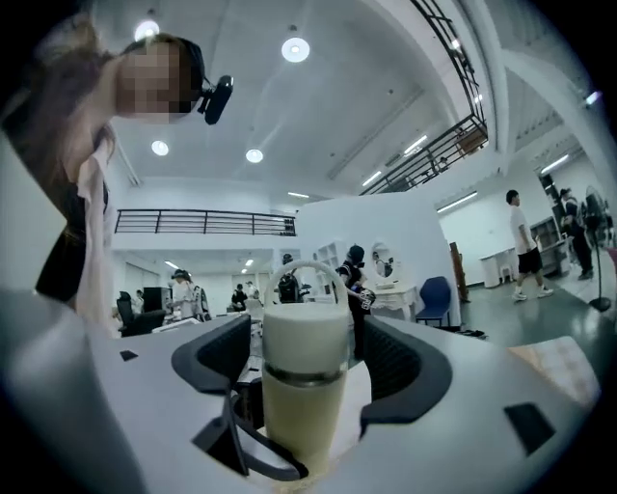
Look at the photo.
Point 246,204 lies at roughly 192 in from the camera.
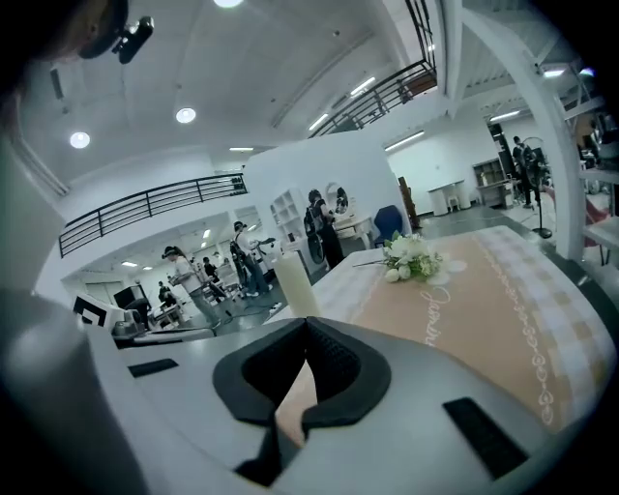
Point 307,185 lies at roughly 115 in from the camera.
